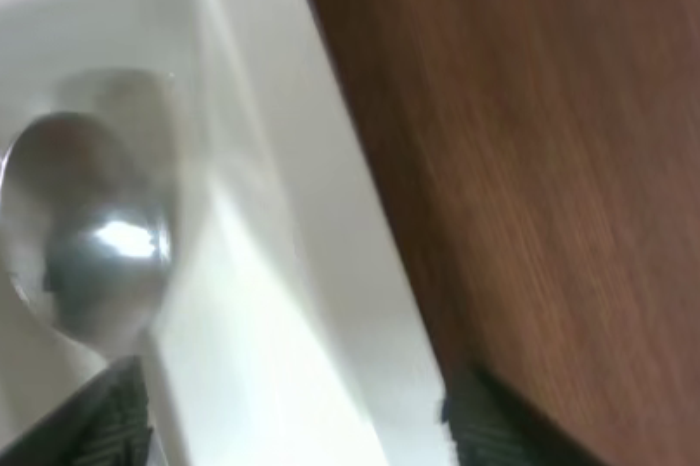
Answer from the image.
The lateral move that lines the hand up with the big silver metal spoon at (x=78, y=213) is 6 cm left.
Counting only the direction the gripper points, the big silver metal spoon at (x=78, y=213) is ahead of the jaw tips by 6 cm.
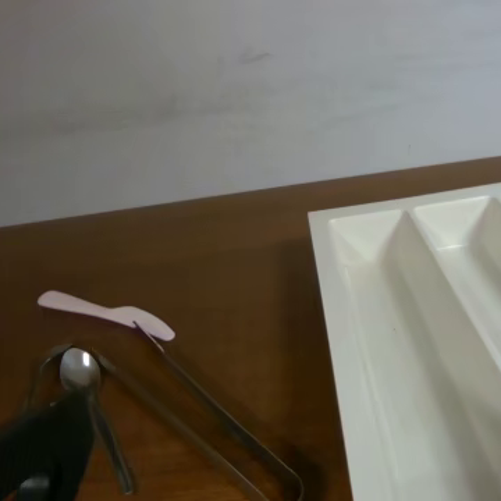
The lateral move that lines the hand up with the big silver metal spoon at (x=78, y=366) is 17 cm left.
Counting only the direction the gripper points, the big silver metal spoon at (x=78, y=366) is ahead of the jaw tips by 20 cm.
